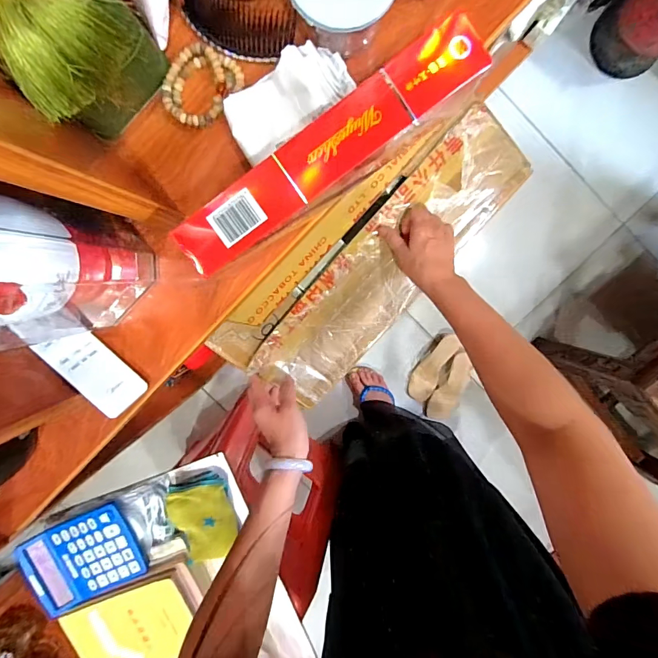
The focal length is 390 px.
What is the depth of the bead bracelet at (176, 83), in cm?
38.5
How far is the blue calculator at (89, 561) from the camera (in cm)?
58.5
